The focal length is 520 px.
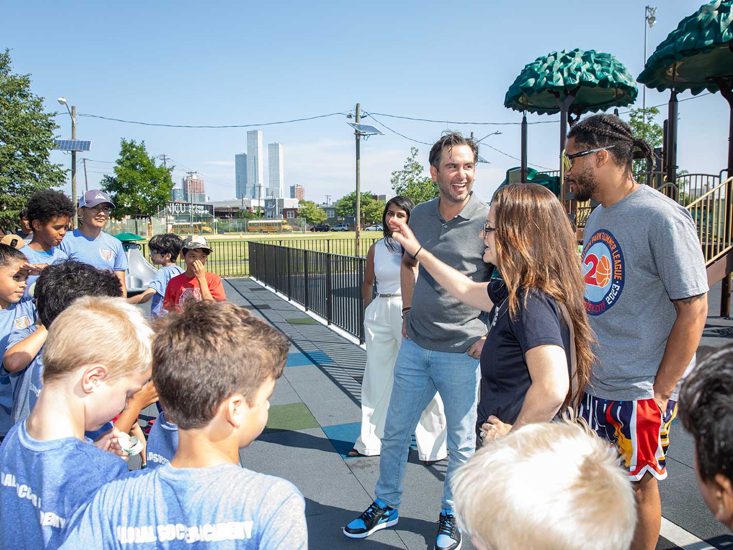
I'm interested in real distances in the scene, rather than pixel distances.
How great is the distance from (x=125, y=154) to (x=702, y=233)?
4093 centimetres

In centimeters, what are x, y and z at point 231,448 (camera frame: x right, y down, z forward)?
(-32, 42, 126)

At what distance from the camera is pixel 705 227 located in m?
8.52

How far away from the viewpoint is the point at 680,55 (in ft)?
24.1

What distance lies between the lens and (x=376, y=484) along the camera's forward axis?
126 inches

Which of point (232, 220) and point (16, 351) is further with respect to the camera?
point (232, 220)

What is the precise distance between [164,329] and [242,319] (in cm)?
19

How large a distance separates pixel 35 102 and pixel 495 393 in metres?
33.4

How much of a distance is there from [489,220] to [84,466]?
4.97 feet

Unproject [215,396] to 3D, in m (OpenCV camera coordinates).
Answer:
(-0.35, 0.28, 1.22)

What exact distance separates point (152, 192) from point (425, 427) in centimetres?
4158

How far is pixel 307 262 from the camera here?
9.68 m

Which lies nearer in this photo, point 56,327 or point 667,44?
point 56,327

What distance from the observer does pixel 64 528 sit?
1343 millimetres

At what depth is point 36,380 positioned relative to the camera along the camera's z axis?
1.99 meters

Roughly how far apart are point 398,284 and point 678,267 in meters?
2.14

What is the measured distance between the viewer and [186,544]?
113 cm

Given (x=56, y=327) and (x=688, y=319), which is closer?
(x=56, y=327)

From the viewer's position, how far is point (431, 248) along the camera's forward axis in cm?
285

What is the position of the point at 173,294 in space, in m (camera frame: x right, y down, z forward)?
(-1.51, 0.15, 4.12)

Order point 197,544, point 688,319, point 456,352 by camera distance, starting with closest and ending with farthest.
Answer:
point 197,544 < point 688,319 < point 456,352

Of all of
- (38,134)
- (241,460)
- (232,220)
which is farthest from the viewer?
(232,220)

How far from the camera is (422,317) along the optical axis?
9.10 feet
